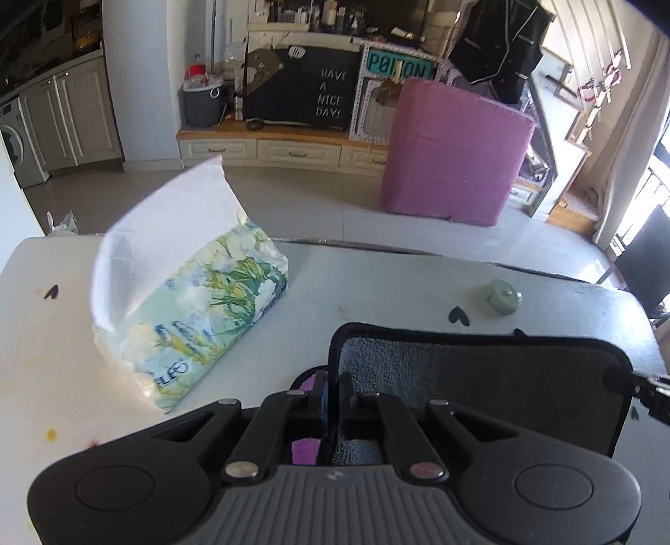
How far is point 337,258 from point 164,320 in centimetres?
21.2

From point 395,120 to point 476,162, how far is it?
18.19 inches

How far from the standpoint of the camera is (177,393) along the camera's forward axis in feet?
0.711

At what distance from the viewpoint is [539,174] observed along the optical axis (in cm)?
160.5

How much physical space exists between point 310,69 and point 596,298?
5.193 feet

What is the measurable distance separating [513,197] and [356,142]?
1161mm

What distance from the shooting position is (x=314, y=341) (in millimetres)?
294

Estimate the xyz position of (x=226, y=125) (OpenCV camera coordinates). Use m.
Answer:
(-0.628, -1.046, 1.529)

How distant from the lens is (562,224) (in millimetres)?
1880

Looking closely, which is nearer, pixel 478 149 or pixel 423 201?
pixel 478 149

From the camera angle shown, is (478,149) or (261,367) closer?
(261,367)

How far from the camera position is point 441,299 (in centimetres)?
34.5

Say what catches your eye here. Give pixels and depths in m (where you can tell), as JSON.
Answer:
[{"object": "floral tissue pack", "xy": [201, 319], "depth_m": 0.220}, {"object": "pink cushion", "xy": [457, 155], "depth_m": 1.325}, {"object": "small round pale green tin", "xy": [501, 296], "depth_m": 0.346}, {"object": "white table", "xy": [377, 285], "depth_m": 0.342}, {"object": "dark grey towel", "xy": [482, 377]}]

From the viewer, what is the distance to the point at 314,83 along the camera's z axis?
1331 millimetres

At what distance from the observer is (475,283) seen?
36.8 centimetres

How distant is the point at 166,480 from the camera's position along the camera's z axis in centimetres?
5.3

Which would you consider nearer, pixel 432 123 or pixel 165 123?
pixel 432 123

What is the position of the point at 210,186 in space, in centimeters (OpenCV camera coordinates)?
(-10.1, -9.7, 22.9)
